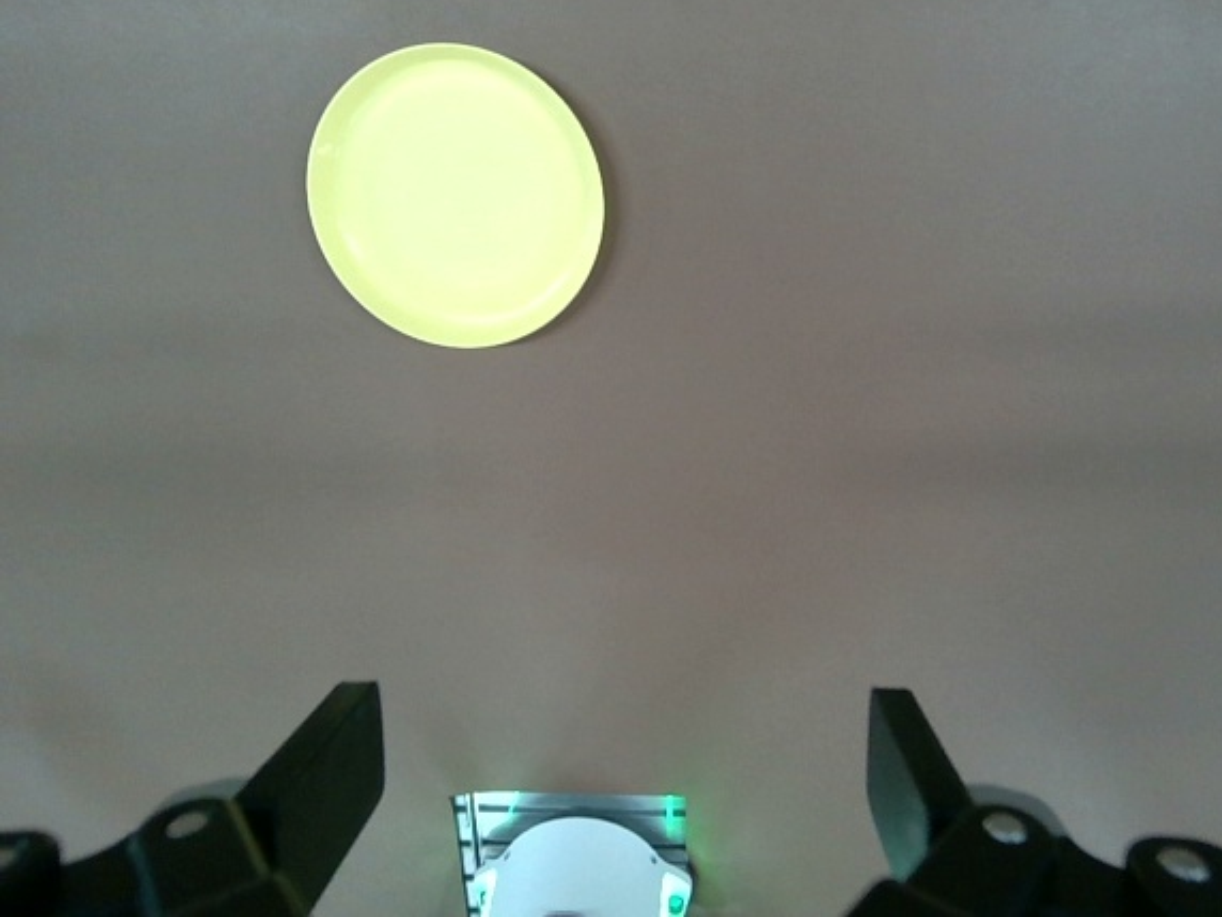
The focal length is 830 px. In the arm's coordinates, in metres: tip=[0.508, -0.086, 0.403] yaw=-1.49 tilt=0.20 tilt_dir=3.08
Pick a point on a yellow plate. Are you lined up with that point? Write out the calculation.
Yellow plate: at (456, 193)
Where the gripper would land: (683, 309)
Gap right in the image: about -0.144 m
Gap up in the image: about 0.077 m
Image right, in the arm's axes = (cos(yaw), sin(yaw)) = (cos(-1.49), sin(-1.49)) = (0.081, -0.997)
Image up, in the arm's axes = (-sin(yaw), cos(yaw)) = (0.997, 0.081)
Move = gap right * image right + gap up * image up = -0.144 * (0.081, -0.997) + 0.077 * (0.997, 0.081) = (0.065, 0.150) m
Goal = tip + move = (0.508, -0.086) + (0.065, 0.150) = (0.573, 0.064) m
Length of the move = sqrt(0.065^2 + 0.150^2) = 0.163 m
Lined up (within 0.02 m)? 0.163 >= 0.02, so no
